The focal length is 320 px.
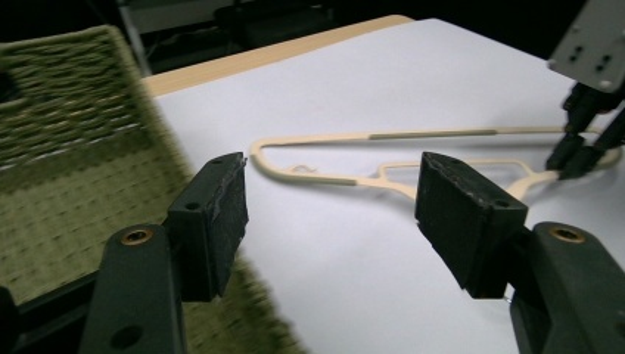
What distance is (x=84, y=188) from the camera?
0.305 metres

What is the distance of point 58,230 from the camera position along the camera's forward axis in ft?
0.889

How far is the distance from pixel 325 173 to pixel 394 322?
15.8cm

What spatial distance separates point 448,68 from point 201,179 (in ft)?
1.744

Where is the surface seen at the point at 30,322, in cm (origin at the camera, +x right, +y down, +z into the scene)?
(-5.4, 2.8, 6.1)

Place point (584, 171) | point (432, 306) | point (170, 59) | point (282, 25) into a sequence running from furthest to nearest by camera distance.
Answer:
point (170, 59) → point (282, 25) → point (584, 171) → point (432, 306)

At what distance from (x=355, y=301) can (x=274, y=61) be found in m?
0.436

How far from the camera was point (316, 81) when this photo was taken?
0.470m

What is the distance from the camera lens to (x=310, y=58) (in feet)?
1.723

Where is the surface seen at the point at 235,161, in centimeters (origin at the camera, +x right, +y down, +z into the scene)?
(-2.4, -0.5, 10.0)

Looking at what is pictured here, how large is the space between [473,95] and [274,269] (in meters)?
0.389

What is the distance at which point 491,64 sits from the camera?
539 mm

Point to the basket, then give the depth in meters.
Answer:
[67,155], 0.334 meters

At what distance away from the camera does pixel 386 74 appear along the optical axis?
49.5 centimetres

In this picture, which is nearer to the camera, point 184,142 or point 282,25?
point 184,142

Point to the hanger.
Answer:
(383, 158)

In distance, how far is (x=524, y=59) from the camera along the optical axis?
0.557m

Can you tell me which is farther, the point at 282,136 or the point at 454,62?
the point at 454,62

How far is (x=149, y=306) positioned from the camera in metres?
0.054
